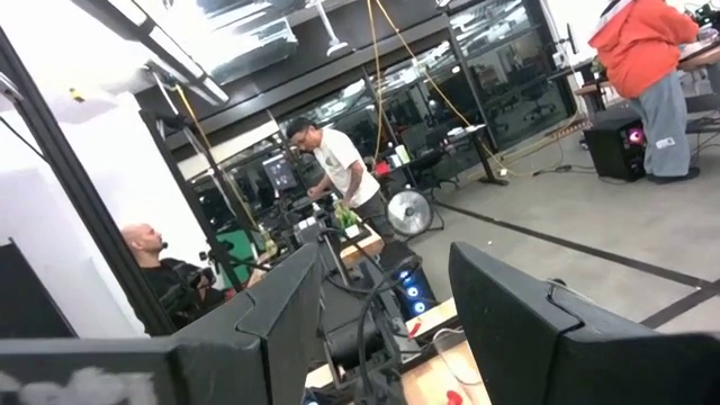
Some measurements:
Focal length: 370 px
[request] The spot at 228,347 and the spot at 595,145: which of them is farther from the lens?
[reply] the spot at 595,145
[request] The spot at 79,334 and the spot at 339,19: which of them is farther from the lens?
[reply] the spot at 339,19
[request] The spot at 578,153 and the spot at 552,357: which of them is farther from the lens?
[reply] the spot at 578,153
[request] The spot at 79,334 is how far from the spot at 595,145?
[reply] 4.82 meters
